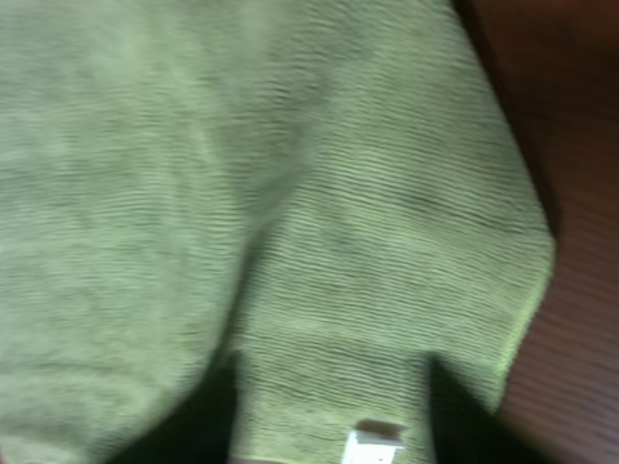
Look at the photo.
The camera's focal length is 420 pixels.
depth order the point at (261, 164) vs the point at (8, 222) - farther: the point at (8, 222)
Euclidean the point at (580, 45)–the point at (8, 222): 23.1 centimeters
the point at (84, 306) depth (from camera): 19.5 centimeters
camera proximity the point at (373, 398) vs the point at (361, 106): the point at (361, 106)
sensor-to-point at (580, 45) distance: 12.7 centimeters
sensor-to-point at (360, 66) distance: 14.1 centimeters
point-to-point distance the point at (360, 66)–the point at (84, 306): 16.0 centimeters
